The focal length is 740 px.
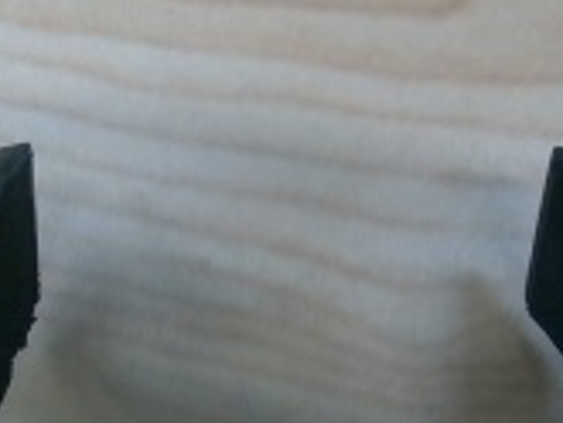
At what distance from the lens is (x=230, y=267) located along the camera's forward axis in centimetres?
11.5

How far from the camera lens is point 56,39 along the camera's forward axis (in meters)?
0.13

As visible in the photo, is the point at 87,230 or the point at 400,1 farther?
the point at 400,1

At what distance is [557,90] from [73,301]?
0.09 metres

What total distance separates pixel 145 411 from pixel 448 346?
45 millimetres

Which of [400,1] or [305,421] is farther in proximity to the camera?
[400,1]

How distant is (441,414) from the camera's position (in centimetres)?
10.8

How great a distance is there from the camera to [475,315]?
114mm

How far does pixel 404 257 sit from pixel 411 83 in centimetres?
3.3

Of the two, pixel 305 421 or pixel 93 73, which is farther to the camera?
pixel 93 73

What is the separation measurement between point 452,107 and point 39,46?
0.07 m

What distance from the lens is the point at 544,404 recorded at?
109mm

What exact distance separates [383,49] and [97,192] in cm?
5.7

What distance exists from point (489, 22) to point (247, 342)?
75mm

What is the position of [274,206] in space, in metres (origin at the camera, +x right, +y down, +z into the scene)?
(-0.001, -0.001, 0.120)

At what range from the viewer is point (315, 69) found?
13.2cm

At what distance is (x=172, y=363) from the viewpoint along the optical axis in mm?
108

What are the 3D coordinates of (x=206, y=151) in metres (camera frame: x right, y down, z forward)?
(-0.013, -0.010, 0.124)

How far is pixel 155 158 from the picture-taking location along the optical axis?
0.12 m

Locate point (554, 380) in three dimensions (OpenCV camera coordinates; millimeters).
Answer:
(38, 24, 111)

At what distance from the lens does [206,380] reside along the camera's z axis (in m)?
0.11
